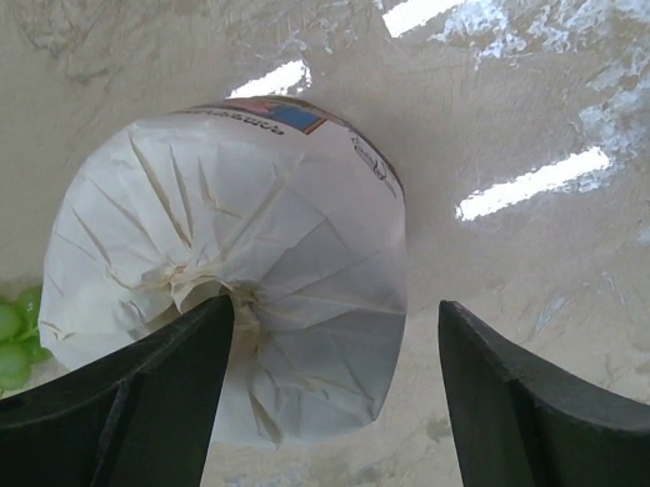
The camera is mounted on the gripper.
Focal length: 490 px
is the spot at [528, 46] nearer to camera compared to the spot at [230, 312]
True or false? -> false
I'd like the distance from the camera to the spot at [161, 81]. (in cm) A rough figure will do. Number only. -> 24
From the camera's point of view, is the spot at [213, 412] or the spot at [116, 20] farther away? -> spot at [116, 20]
What is the Euclidean distance between the spot at [116, 20] and the spot at [161, 81] in cm? A rough figure will do. Number only. -> 3
Which object has the greater depth, the spot at [646, 319] or the spot at [356, 170]? -> spot at [646, 319]
